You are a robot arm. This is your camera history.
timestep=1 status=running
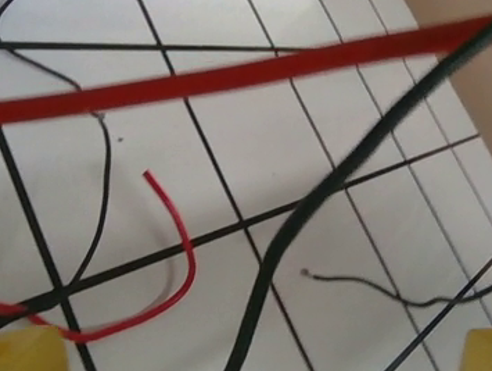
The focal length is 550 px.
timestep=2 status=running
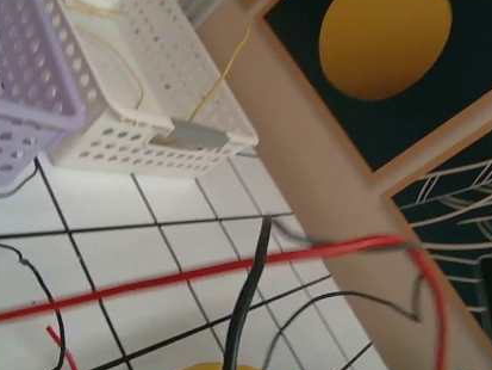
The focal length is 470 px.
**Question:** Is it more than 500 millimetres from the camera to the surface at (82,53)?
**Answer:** no

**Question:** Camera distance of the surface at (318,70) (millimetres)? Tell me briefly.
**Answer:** The camera is 729 millimetres from the surface at (318,70).

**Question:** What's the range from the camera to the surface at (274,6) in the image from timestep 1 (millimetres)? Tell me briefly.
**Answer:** About 380 millimetres from the camera.

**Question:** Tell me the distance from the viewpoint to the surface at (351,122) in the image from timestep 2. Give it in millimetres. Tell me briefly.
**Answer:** Around 703 millimetres.

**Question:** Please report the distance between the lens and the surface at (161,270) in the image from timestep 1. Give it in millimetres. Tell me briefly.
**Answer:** Looks like 223 millimetres.

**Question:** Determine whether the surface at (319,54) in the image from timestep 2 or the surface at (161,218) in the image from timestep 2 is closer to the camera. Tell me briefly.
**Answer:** Pretty sure it's the surface at (161,218) in the image from timestep 2.

